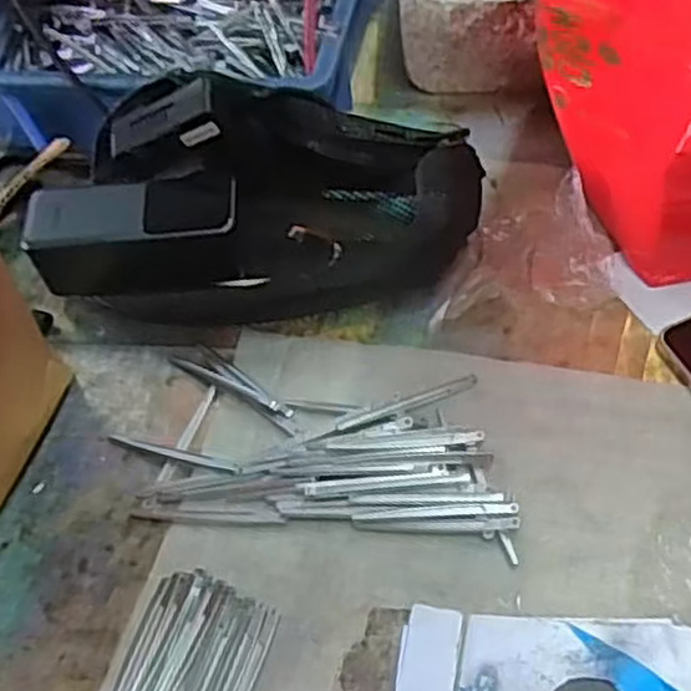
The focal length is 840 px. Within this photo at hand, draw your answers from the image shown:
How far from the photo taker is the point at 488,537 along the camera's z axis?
43.3 cm

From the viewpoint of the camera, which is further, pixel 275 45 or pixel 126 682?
pixel 275 45

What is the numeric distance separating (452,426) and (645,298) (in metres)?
0.160

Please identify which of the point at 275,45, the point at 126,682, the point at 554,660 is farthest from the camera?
the point at 275,45

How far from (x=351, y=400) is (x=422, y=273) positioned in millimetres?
105

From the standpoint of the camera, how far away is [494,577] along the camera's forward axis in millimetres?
421

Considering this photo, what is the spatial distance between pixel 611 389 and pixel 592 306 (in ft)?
0.199

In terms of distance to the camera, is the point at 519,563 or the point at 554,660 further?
the point at 519,563

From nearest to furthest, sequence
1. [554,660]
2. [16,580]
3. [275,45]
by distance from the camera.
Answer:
[554,660] → [16,580] → [275,45]

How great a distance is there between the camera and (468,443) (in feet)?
1.541

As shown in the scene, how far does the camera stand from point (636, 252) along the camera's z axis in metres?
0.531

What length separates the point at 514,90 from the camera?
65.4cm

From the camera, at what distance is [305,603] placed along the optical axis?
1.413 ft

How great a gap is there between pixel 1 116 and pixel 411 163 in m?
0.312

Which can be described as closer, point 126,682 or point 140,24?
point 126,682

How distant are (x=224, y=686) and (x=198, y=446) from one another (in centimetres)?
14.4

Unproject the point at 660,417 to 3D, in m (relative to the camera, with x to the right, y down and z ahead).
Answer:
(0.183, 0.042, 0.462)

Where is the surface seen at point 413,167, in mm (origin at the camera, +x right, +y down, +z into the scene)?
(47, -115, 556)

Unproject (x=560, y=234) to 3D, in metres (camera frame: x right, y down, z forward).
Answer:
(0.143, -0.073, 0.545)

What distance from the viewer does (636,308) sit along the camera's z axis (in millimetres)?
518

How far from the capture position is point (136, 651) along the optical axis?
0.420 meters

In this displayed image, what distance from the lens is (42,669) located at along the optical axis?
43.2 cm

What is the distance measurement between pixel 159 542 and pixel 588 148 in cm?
35.8
